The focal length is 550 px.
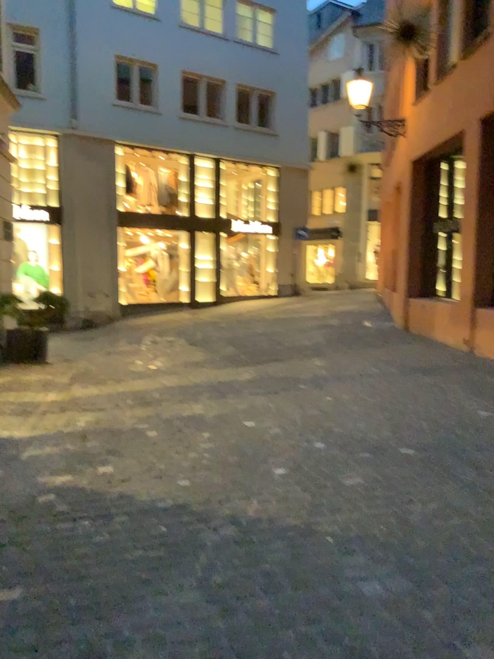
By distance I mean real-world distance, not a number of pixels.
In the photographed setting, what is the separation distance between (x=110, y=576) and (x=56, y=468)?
1461 millimetres

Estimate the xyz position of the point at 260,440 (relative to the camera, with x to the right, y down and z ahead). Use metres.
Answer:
(0.10, 0.87, 4.02)

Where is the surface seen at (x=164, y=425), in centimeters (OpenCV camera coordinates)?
(-67, 85, 453)

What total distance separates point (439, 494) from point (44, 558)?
6.57 ft

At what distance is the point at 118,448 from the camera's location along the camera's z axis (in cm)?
394

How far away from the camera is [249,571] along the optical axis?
2256 millimetres

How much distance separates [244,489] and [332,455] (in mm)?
753

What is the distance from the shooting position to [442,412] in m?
4.50

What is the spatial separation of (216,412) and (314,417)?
89 centimetres

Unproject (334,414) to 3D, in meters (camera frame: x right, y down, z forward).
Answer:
(0.75, 0.78, 4.63)

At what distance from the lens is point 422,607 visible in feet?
6.53

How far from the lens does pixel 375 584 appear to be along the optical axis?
2135mm

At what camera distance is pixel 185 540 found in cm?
255

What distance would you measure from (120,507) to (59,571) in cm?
61

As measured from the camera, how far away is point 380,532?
2535 mm

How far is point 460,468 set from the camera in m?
3.28

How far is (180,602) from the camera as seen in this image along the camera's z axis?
2.08 metres
